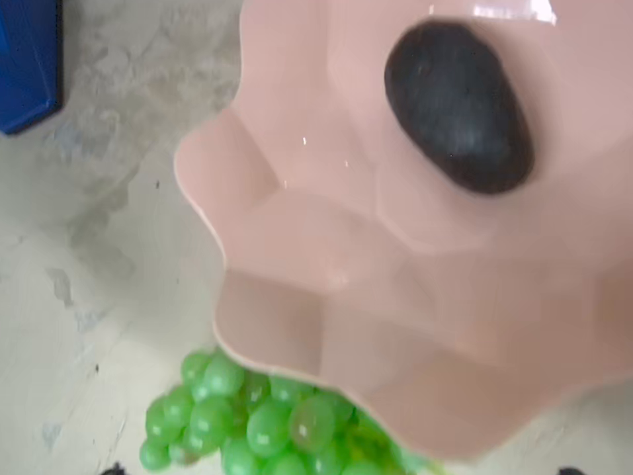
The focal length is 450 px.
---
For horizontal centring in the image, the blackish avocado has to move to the left.
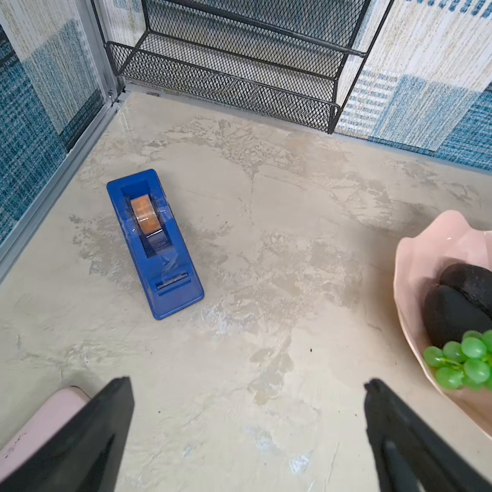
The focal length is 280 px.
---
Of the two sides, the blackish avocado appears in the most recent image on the right.
